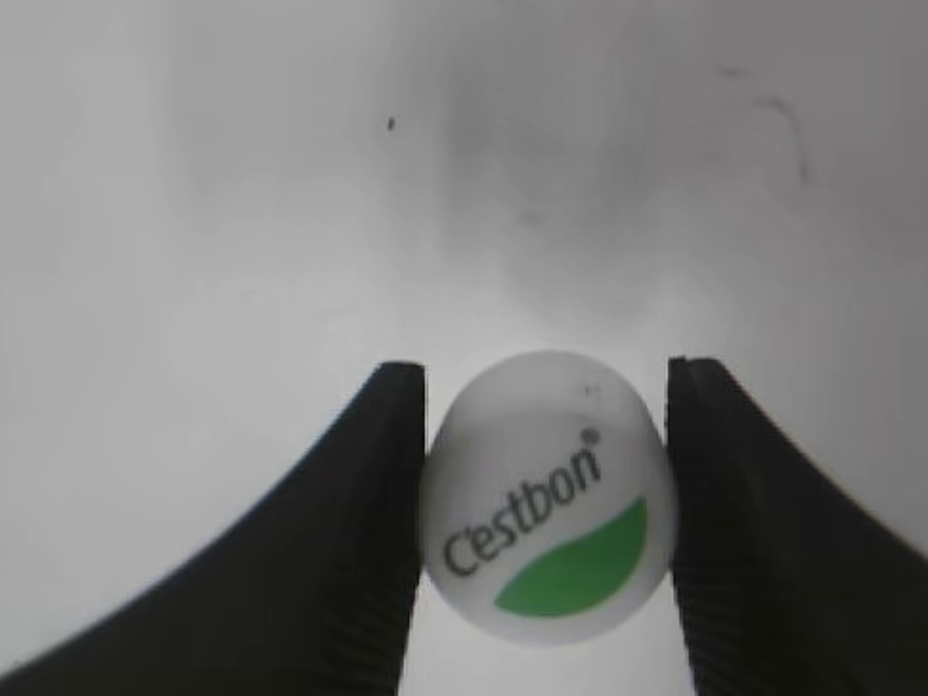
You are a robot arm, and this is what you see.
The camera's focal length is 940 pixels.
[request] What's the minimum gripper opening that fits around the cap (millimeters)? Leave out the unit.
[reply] 29
